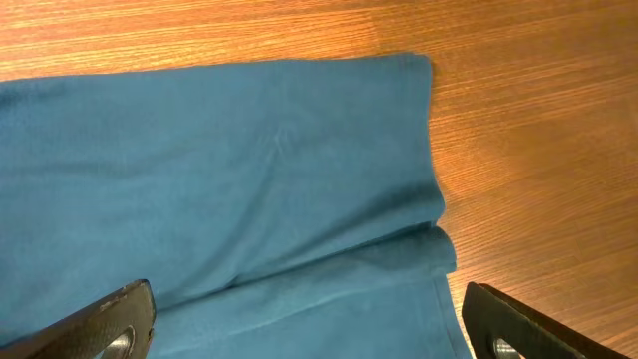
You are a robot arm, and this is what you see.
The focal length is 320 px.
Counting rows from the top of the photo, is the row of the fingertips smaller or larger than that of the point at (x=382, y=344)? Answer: smaller
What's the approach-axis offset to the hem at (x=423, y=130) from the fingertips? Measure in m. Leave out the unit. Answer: 0.222
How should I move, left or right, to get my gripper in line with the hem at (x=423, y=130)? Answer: right
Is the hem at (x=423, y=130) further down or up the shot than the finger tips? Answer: up
